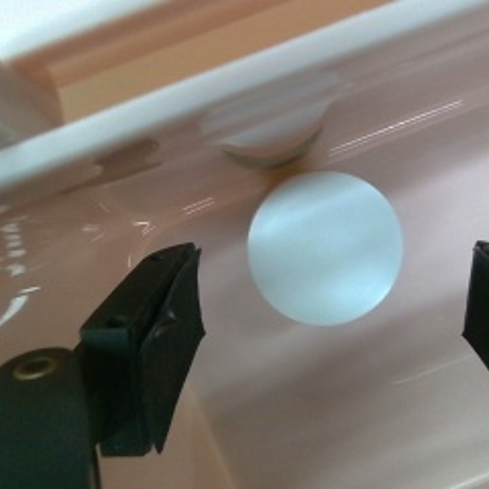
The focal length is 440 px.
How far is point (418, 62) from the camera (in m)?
0.157
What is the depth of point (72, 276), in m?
0.164
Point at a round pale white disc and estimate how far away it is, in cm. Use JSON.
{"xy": [324, 249], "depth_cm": 11.2}
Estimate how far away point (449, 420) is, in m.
0.180
